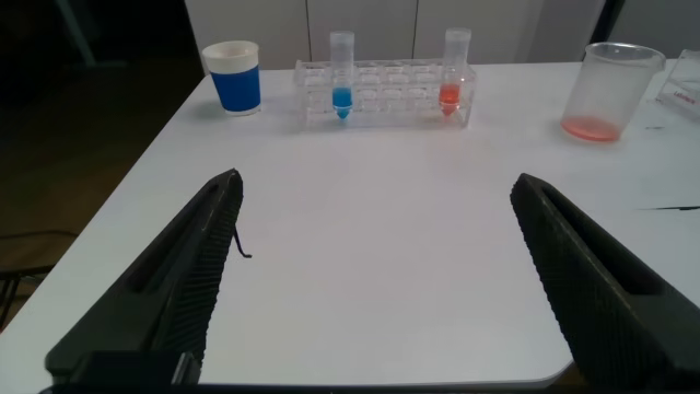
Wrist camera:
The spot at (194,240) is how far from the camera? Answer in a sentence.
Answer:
The camera is separated from the spot at (194,240) by 0.083 m.
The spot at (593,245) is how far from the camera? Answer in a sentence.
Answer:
The camera is separated from the spot at (593,245) by 0.085 m.
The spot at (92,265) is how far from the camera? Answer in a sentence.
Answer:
The camera is separated from the spot at (92,265) by 0.318 m.
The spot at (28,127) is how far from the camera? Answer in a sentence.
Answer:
The camera is separated from the spot at (28,127) by 2.171 m.
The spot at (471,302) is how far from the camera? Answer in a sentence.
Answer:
The camera is separated from the spot at (471,302) by 0.280 m.
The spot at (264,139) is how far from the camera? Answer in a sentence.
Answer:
The camera is separated from the spot at (264,139) by 0.479 m.
